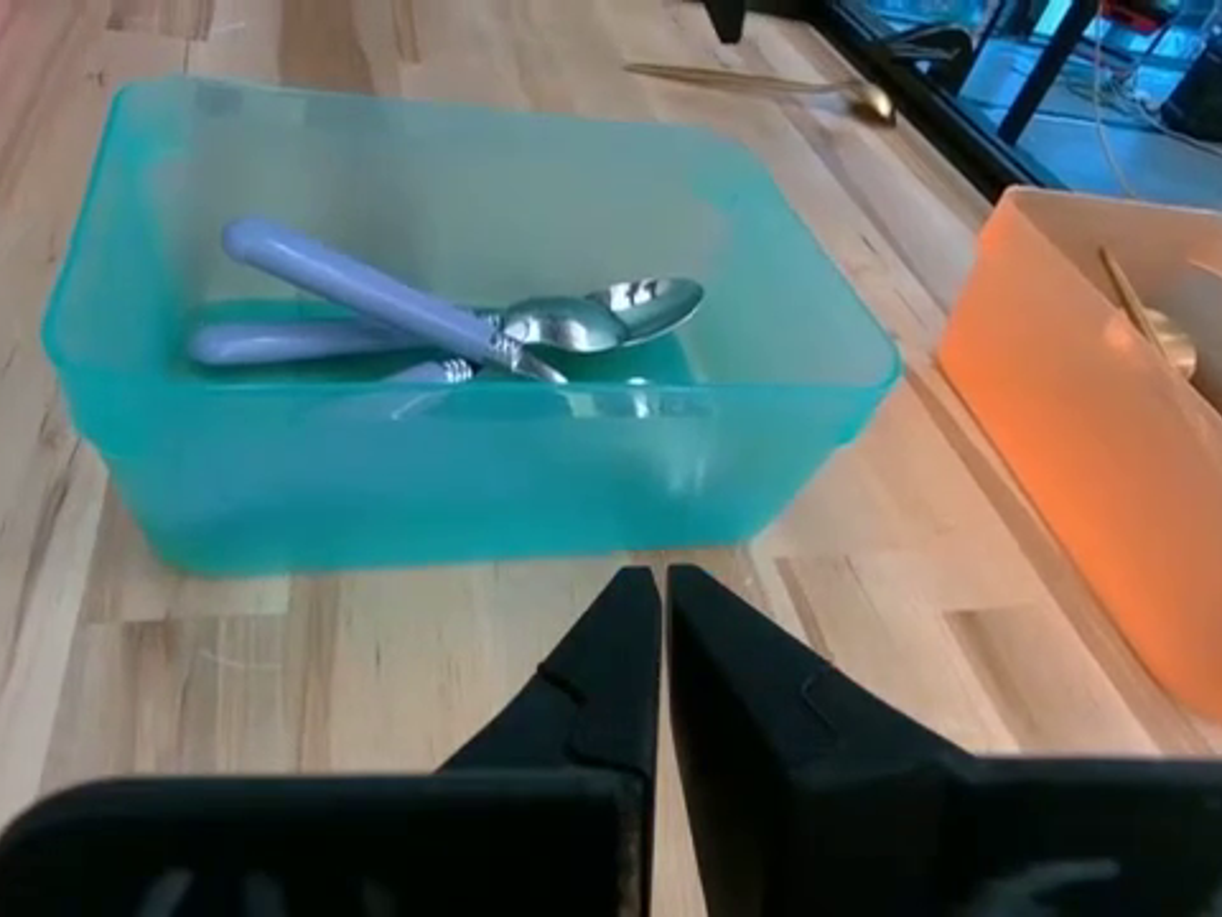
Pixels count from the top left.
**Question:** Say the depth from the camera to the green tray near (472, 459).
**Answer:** About 18.4 centimeters.

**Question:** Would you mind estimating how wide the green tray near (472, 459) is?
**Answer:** About 17.8 centimeters.

